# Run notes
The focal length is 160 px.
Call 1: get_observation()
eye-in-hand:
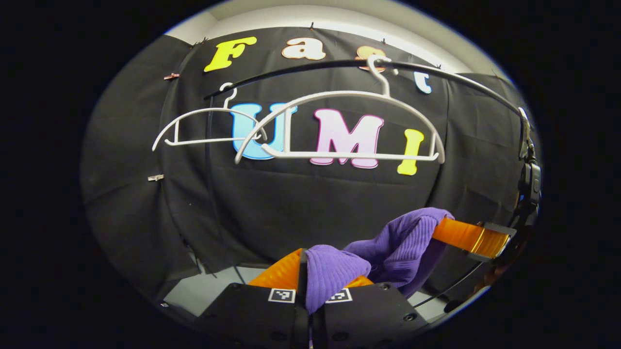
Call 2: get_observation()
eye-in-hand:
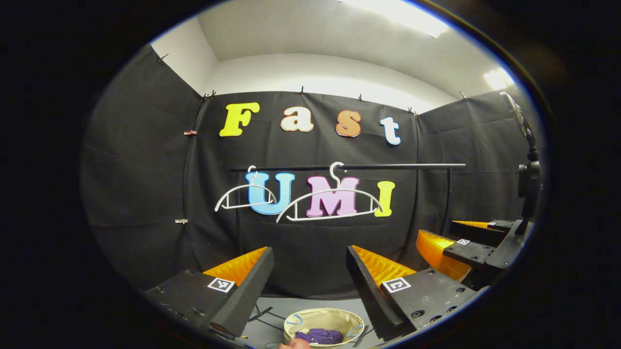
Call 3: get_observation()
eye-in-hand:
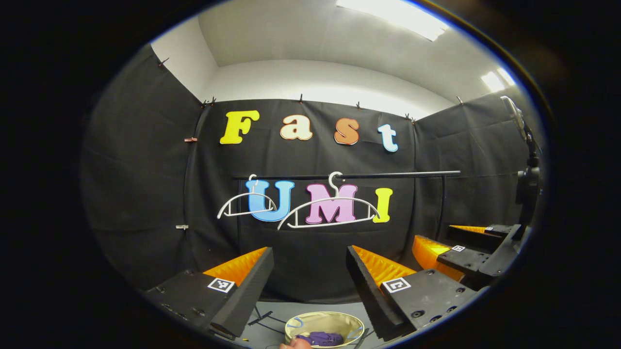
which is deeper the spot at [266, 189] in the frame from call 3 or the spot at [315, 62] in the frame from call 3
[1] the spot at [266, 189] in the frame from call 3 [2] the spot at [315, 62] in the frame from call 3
[2]

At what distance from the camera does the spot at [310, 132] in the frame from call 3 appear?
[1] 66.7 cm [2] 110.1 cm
[2]

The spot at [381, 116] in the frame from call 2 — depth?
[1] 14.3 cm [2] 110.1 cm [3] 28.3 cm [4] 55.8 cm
[2]

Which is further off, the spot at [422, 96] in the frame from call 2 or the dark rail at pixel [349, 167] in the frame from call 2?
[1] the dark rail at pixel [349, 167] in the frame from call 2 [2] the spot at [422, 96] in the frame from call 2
[2]

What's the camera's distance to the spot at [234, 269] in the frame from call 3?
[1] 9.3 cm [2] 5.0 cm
[1]

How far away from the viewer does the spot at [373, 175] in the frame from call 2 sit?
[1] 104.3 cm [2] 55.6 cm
[1]

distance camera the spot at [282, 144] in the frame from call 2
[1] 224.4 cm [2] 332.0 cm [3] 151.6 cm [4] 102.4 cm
[4]

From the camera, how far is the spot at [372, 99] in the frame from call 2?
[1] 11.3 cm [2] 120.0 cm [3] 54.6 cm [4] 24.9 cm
[2]

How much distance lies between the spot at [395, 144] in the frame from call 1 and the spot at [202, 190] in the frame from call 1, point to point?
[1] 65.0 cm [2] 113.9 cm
[2]

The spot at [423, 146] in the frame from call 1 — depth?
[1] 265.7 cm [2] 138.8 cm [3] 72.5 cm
[3]

